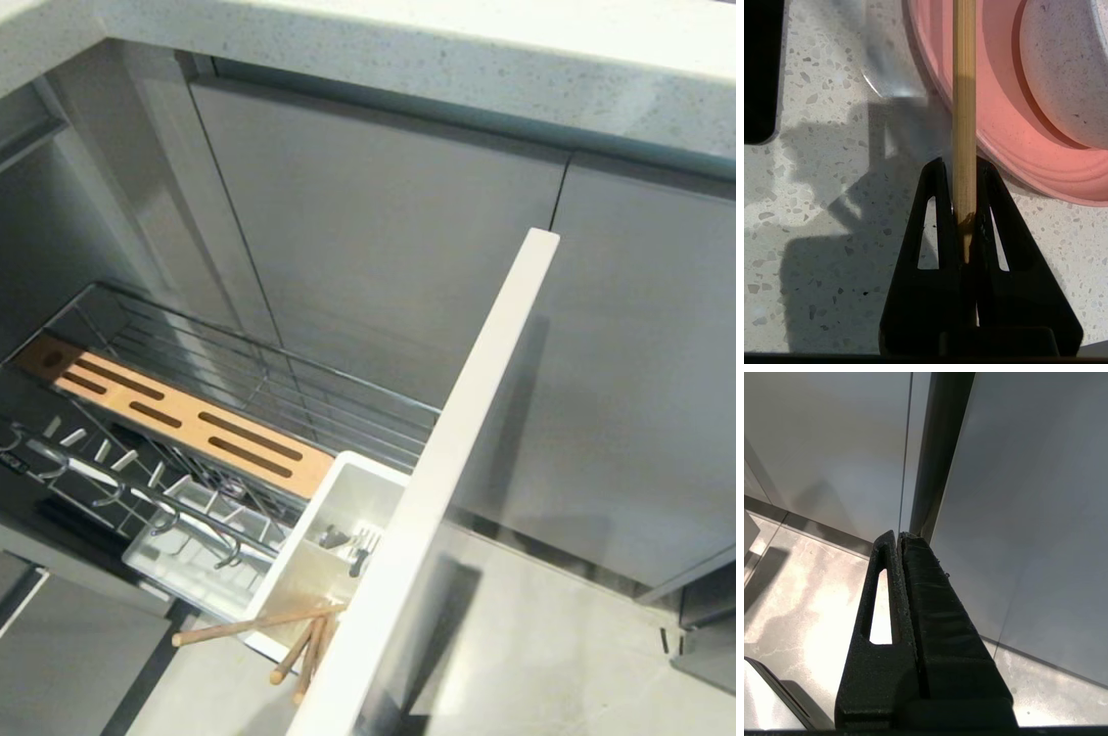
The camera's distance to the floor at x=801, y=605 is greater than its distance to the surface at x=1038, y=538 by 40.9 cm.
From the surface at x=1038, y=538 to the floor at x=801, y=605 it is 60.1 cm.
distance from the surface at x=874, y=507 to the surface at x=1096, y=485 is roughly 39.1 cm
